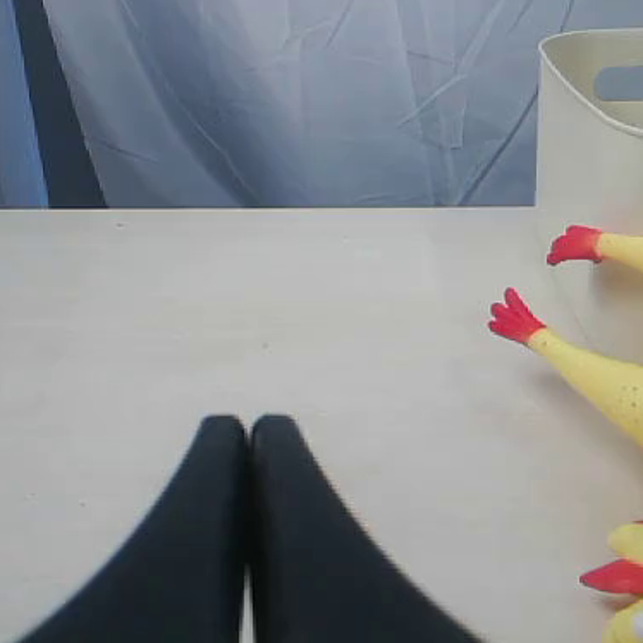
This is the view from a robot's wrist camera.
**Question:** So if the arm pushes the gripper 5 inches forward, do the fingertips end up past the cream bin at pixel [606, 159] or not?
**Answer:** no

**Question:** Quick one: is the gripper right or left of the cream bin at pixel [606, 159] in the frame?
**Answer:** left

